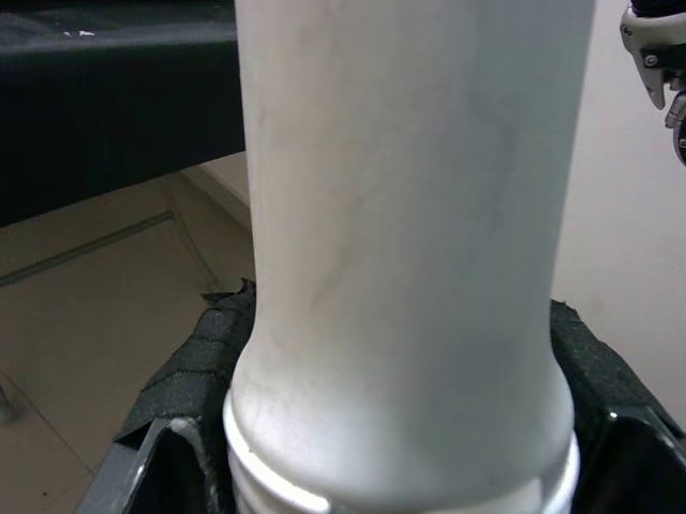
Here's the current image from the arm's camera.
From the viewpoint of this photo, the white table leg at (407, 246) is 2.2 inches away.
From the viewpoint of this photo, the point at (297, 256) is 2.3 inches away.
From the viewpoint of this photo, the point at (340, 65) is 2.1 inches away.
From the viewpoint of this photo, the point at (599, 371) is 2.6 inches away.
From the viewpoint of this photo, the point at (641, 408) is 2.4 inches away.
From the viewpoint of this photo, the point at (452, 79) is 2.0 inches away.
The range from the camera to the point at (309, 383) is 2.2 inches.
